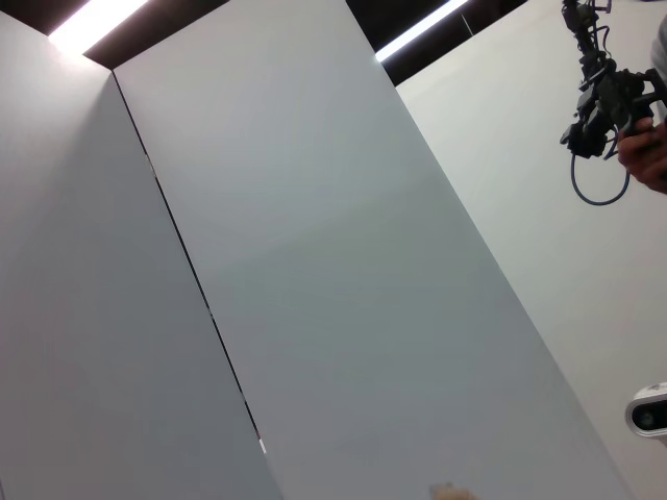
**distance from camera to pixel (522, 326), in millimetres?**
849 millimetres

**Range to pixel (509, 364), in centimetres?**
84.5 centimetres

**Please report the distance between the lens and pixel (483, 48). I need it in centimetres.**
271.9 centimetres

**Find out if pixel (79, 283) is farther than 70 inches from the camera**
No

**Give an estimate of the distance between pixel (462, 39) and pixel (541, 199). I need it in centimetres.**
133.3 centimetres

